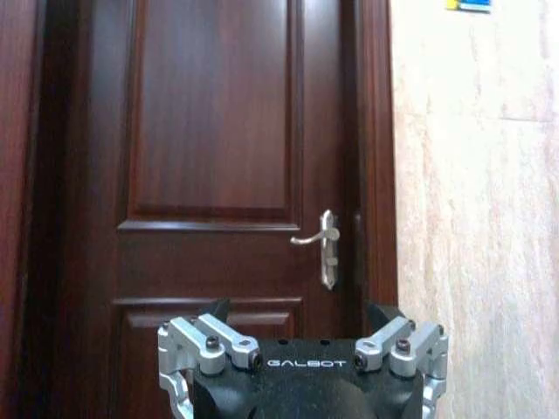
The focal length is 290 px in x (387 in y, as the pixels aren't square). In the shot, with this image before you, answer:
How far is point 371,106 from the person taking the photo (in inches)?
25.56

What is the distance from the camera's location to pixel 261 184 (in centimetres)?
71.5

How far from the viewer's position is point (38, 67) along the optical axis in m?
0.584

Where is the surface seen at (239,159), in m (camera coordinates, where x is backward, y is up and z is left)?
(-0.714, 0.099, 0.113)

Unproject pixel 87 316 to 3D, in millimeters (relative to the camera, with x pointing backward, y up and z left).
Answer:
(-641, -179, 449)

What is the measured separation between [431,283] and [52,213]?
2.762 feet

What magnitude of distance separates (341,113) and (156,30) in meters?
0.500

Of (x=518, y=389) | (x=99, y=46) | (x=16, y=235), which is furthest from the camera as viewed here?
(x=99, y=46)

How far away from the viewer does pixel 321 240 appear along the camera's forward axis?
71.1 cm

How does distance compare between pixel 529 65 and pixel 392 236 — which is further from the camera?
pixel 529 65

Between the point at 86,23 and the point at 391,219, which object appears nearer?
the point at 391,219

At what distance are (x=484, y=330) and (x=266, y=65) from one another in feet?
2.316

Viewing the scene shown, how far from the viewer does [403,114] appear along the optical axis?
0.667m

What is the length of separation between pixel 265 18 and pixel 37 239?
2.133 ft

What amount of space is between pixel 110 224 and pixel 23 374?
26.1cm

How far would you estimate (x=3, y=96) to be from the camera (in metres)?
0.561

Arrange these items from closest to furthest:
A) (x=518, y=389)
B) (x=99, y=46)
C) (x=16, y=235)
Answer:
(x=16, y=235) → (x=518, y=389) → (x=99, y=46)

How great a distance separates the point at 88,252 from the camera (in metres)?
0.652

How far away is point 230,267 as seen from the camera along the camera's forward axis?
2.253ft

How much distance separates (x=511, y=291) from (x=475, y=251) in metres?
0.107

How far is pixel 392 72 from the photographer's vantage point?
2.163ft

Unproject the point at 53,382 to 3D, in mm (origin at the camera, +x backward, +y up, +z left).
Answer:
(-618, -282, 508)

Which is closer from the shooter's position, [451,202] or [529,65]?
[451,202]
